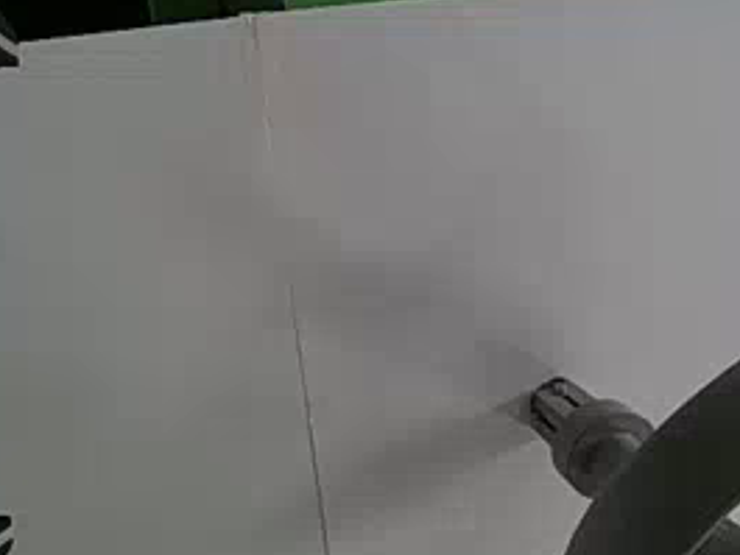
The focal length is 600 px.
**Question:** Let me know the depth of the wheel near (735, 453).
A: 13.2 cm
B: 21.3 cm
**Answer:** B

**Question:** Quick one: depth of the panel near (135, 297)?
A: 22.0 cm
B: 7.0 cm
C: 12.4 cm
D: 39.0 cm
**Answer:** D

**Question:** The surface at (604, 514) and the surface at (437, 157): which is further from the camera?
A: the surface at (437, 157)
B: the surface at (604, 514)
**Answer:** A

